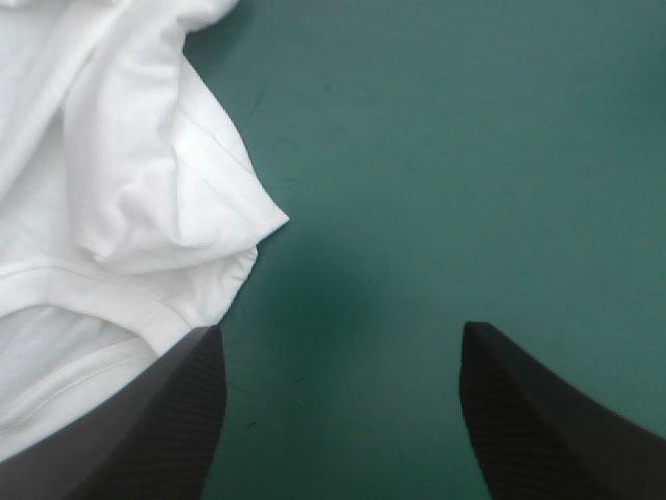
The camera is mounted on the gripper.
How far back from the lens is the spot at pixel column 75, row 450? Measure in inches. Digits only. 2.8
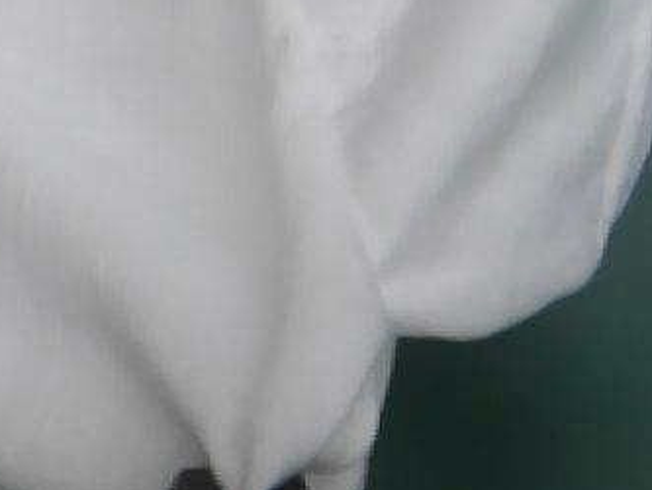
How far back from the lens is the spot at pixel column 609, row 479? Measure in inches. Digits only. 8.3
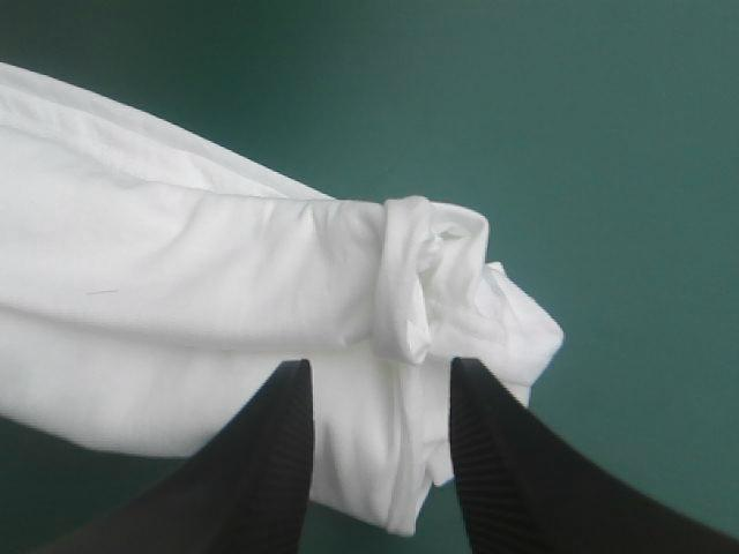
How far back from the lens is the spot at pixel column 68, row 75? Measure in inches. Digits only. 9.7
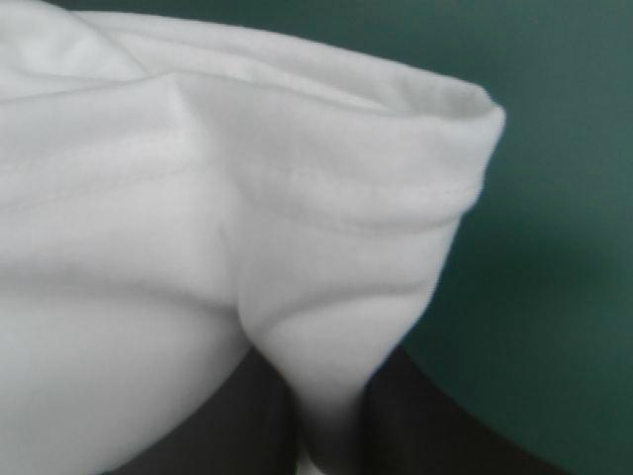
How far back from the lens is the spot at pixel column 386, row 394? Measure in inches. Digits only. 3.2
